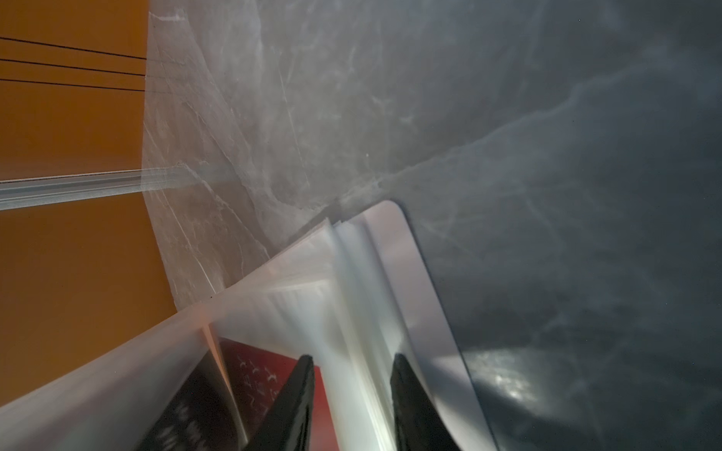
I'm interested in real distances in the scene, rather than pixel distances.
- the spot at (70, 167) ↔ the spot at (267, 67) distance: 0.699 meters
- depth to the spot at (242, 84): 0.145 meters
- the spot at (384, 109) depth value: 0.083 meters
